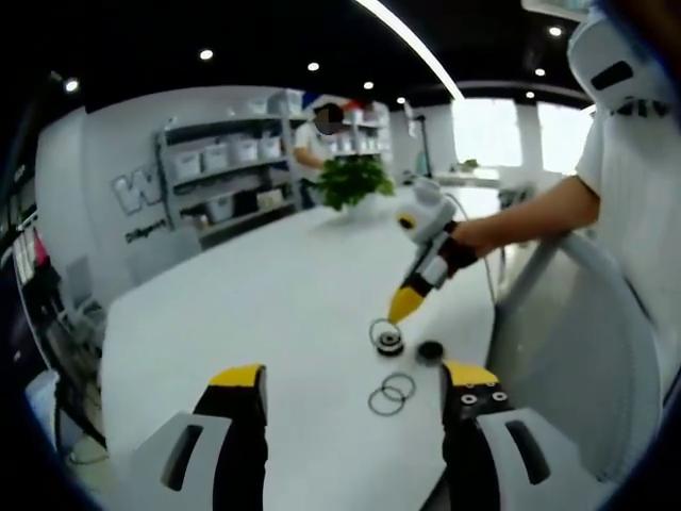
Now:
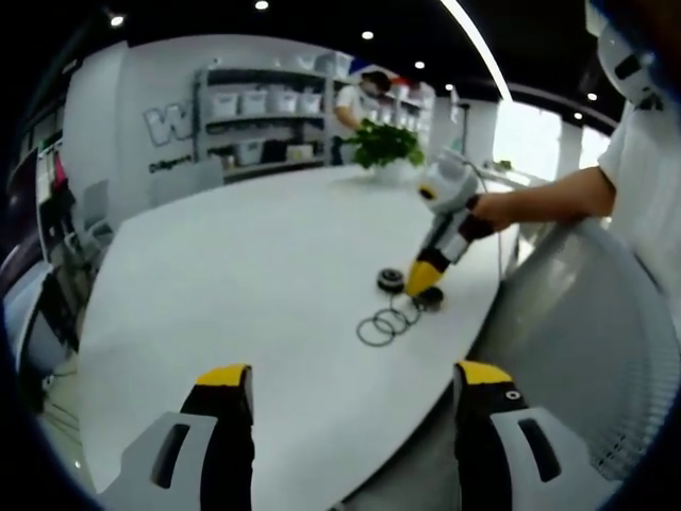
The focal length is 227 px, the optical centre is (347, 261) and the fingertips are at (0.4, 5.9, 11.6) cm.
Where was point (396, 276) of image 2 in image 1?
[395, 340]
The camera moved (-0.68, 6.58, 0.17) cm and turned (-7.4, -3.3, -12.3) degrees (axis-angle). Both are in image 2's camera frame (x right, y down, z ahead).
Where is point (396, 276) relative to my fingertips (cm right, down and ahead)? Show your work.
Same point in image 1: (395, 340)
Lens distortion: too large to triangulate
Depth ≈ 32.1 cm
Right of the camera ≈ 7.1 cm
Down from the camera ≈ 2.3 cm
From the fingertips = (right, down, depth) − fingertips = (7.1, 2.3, 32.1) − (0.4, 5.9, 11.6) = (6.7, -3.6, 20.5) cm
Between the fingers? no
